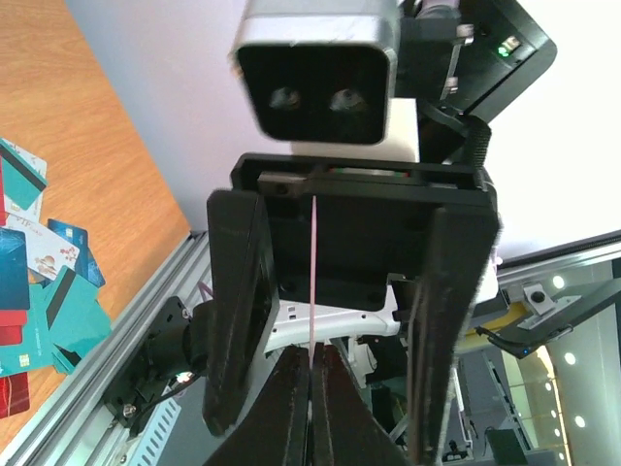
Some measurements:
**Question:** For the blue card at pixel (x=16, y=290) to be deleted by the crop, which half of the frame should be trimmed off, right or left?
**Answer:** Left.

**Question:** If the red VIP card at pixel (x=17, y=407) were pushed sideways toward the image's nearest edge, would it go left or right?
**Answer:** Left.

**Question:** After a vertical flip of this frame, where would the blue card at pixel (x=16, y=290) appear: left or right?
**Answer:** Left.

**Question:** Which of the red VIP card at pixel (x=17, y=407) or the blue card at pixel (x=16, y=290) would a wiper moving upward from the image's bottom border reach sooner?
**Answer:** The red VIP card.

